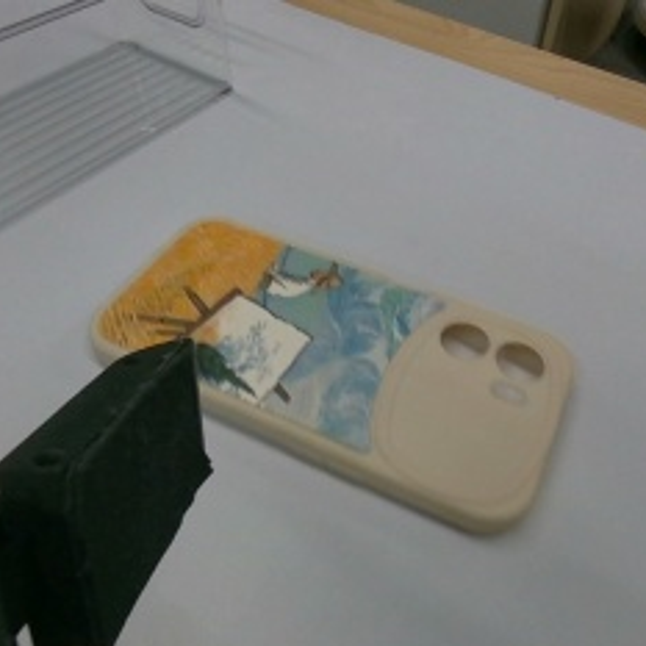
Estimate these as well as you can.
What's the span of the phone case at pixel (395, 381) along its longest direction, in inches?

6.5 in.

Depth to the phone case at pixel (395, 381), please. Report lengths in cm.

21.0 cm.

